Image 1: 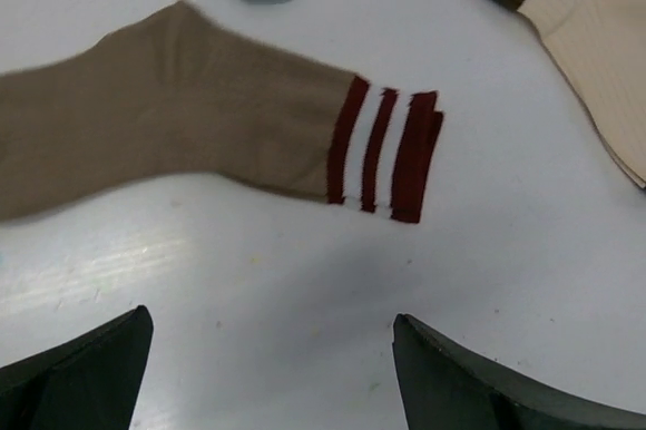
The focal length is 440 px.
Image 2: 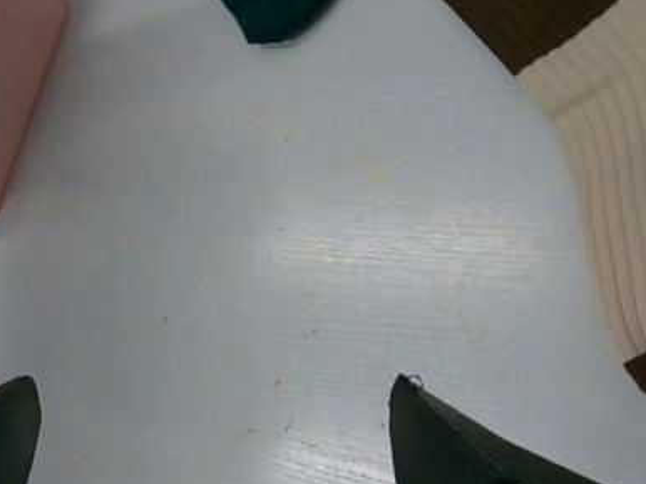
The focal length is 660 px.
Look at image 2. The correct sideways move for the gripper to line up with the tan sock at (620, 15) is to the right.
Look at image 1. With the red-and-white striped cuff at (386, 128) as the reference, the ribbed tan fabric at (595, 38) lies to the right in the picture.
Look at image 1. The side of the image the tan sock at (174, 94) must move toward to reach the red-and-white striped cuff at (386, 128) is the right.
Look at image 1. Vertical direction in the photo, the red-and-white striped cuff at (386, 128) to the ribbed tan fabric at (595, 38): up.
